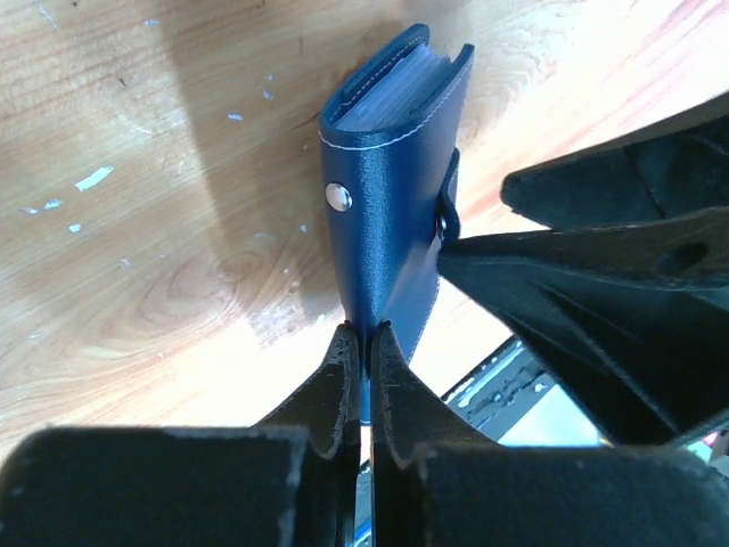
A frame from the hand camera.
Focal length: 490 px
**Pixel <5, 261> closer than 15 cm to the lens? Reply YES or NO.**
YES

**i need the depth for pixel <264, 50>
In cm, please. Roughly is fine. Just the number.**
13

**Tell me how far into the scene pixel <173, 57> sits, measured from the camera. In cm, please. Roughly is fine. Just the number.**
12

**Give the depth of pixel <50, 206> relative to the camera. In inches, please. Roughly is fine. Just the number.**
4

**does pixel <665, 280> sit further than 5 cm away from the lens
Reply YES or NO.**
YES

